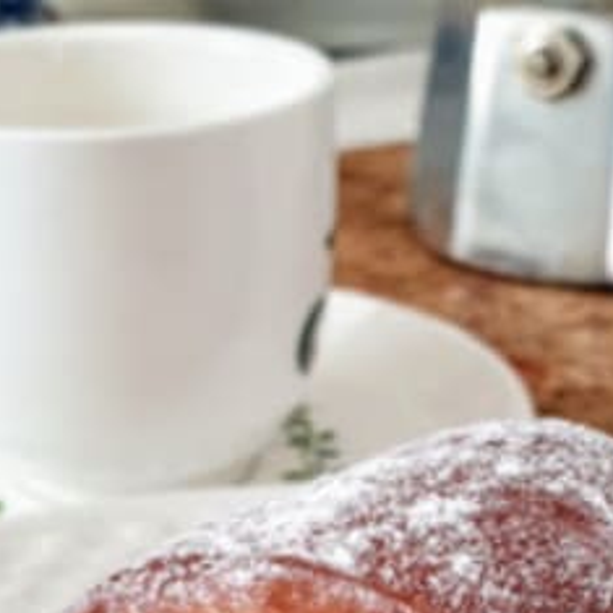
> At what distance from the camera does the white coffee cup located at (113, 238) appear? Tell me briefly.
44.5 centimetres.
